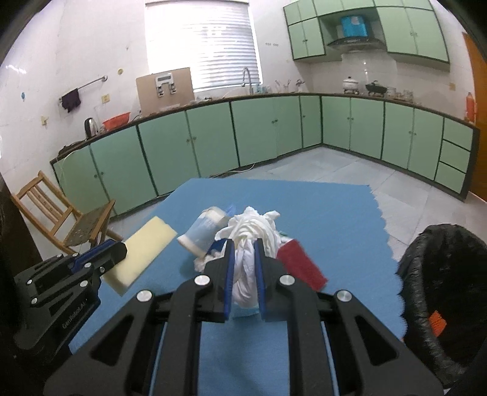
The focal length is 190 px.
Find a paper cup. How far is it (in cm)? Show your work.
Pixel: (200, 231)
Endpoints: (188, 250), (221, 209)
Size in the image = sqrt((221 - 188)**2 + (250 - 209)**2) = 53 px
True size ~ 7.9 cm
Distance = focal length * true size / size in the image = 190 * 7.9 / 53 = 28.3 cm
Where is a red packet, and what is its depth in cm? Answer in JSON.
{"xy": [301, 265], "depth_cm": 23.3}
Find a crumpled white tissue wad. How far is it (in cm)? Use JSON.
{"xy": [252, 228], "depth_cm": 13.1}
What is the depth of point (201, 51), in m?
1.63
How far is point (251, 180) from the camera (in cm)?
55.3
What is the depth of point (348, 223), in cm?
33.0
